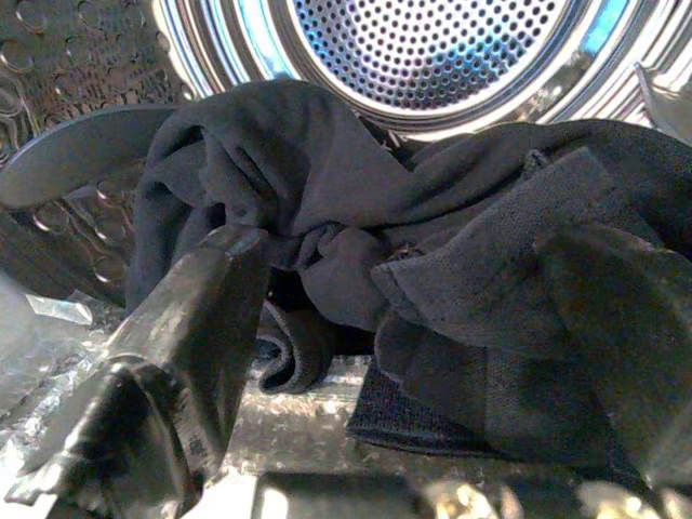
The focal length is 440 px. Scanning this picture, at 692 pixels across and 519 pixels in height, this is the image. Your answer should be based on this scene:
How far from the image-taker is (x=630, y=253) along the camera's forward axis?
2.92 inches

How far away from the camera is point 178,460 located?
62 mm

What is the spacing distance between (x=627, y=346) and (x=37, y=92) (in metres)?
0.407

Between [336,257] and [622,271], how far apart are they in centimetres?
10.0

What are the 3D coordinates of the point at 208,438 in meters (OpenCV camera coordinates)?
(-0.021, 0.027, 0.065)

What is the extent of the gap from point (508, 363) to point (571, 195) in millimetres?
46

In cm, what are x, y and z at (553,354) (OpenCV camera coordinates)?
(5.0, 2.4, 10.5)

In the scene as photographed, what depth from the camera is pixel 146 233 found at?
190 mm

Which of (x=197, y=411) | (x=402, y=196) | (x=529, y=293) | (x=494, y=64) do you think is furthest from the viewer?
(x=494, y=64)

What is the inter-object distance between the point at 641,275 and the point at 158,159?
0.175 meters

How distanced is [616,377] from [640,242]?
0.080 feet

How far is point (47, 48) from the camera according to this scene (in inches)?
13.73

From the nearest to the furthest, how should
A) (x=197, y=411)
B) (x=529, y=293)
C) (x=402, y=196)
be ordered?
(x=197, y=411), (x=529, y=293), (x=402, y=196)

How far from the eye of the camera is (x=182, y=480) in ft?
0.208

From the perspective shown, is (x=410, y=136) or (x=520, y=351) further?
(x=410, y=136)

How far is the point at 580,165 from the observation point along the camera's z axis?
10.3 cm

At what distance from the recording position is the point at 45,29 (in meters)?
0.349

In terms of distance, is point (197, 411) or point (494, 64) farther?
point (494, 64)

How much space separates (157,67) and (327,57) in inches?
8.52

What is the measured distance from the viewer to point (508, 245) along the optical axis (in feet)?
0.340

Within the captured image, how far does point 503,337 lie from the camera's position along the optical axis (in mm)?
109

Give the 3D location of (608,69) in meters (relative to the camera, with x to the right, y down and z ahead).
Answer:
(0.282, -0.199, 0.470)

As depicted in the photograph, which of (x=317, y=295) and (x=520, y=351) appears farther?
(x=317, y=295)
